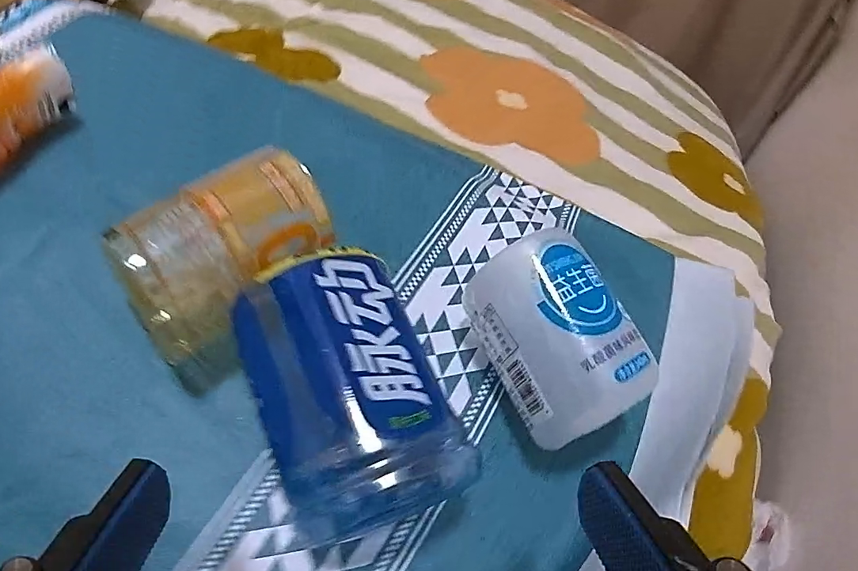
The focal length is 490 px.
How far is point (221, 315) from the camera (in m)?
0.170
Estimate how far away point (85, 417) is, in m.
0.177
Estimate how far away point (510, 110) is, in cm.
62.3
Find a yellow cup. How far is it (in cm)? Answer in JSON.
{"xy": [218, 256], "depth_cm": 16.1}
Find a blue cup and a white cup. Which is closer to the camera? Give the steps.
Blue cup: at (354, 374), depth ≈ 13.9 cm
White cup: at (559, 334), depth ≈ 16.6 cm
Depths: 13.9 < 16.6
Closer to the camera: blue cup
